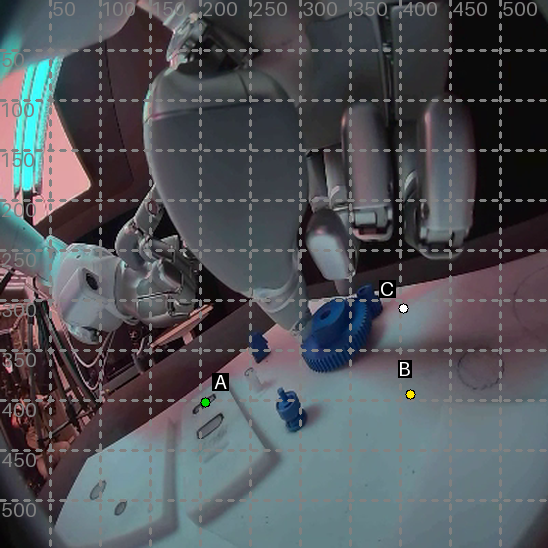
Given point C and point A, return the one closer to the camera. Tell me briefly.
Point C is the nearer one.
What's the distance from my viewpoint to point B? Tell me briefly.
Depth: 6.7 cm.
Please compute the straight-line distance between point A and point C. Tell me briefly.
The distance is about 18.9 cm.
